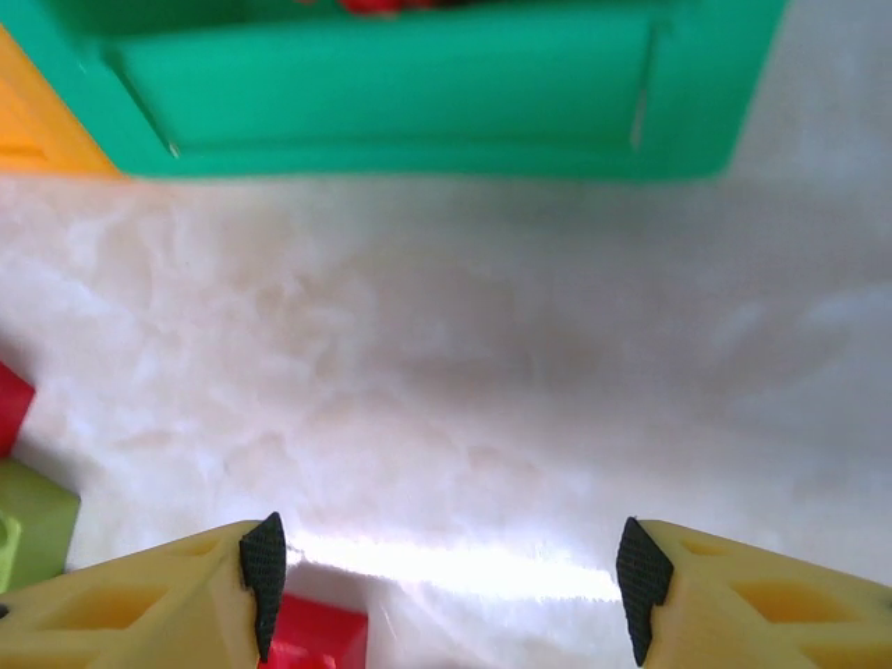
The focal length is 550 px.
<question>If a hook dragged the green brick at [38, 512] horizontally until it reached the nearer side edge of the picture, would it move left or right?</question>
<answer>Left.</answer>
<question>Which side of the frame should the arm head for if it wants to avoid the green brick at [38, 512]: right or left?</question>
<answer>Right.</answer>
